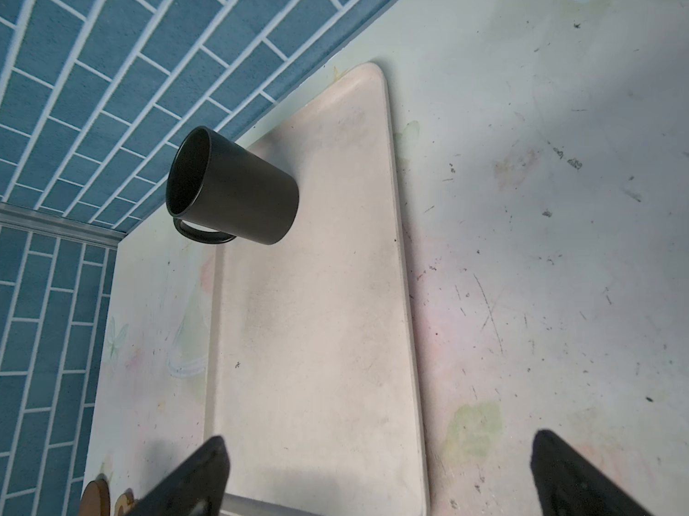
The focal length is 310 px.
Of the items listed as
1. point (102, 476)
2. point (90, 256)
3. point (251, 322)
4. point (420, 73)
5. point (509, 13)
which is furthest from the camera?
point (90, 256)

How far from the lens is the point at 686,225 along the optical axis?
0.140m

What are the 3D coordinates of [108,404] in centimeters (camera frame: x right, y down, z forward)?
(-41.6, 24.6, 58.7)

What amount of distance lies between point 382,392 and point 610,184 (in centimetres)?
19.5

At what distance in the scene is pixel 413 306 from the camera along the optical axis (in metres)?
0.230

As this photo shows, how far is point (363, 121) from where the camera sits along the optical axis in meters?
0.307

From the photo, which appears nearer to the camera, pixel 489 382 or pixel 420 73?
pixel 489 382

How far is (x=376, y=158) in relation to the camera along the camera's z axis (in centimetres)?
28.4

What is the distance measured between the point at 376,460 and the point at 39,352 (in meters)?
0.731

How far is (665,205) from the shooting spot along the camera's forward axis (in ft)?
0.481

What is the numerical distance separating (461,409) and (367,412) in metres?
0.074

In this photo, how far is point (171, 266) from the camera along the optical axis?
537 mm

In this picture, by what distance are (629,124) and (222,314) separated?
0.417 meters

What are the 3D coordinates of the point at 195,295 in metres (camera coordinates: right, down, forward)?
(-0.207, 0.051, 0.461)

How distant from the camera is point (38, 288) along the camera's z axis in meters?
0.669

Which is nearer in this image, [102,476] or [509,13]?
[509,13]

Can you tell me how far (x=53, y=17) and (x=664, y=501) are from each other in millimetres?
616

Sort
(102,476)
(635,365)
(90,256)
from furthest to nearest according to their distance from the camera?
(90,256) → (102,476) → (635,365)

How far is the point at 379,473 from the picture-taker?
0.217 meters

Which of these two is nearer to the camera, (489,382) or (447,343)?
(489,382)

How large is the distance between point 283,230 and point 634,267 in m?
0.294

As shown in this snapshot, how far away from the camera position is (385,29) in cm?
32.1

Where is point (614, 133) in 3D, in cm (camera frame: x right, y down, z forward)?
(16.0, -6.9, 16.9)
